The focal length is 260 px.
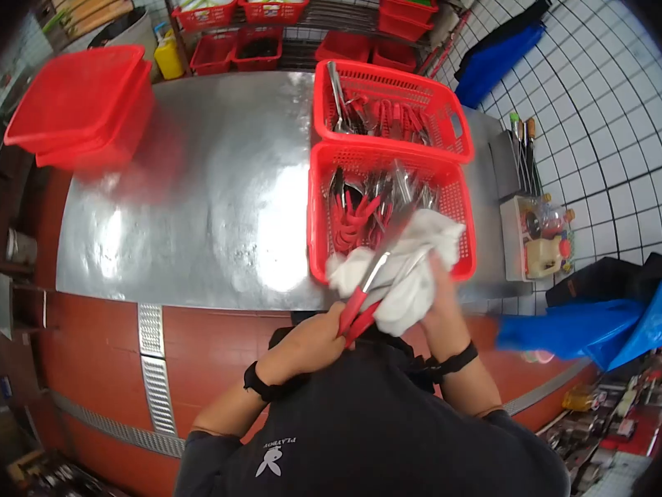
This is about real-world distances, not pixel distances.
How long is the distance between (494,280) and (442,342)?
55.4 cm

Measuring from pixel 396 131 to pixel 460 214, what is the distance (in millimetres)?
312

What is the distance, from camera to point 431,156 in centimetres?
62.9

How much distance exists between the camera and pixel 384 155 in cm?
62.3

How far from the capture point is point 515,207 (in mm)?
721

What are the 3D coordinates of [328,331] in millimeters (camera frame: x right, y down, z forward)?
(-3, 115, 341)

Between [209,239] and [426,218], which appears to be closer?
[426,218]

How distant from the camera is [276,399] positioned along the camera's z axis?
0.337 meters

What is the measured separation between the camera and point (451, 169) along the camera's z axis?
676 millimetres

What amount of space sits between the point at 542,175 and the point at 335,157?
877 mm

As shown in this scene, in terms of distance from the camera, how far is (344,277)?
14.05 inches

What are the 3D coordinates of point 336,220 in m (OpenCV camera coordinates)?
(0.012, -0.064, 0.583)

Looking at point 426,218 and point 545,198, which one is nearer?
point 426,218

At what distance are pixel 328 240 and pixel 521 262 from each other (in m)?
0.664

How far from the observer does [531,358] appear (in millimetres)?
1270

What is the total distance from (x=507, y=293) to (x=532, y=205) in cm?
33.6

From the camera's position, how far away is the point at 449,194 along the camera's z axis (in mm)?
675

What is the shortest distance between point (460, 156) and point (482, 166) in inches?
12.09

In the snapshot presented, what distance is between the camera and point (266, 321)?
1333mm

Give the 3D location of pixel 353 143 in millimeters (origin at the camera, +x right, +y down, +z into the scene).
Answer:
(54, -256, 581)

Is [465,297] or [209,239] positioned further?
[465,297]
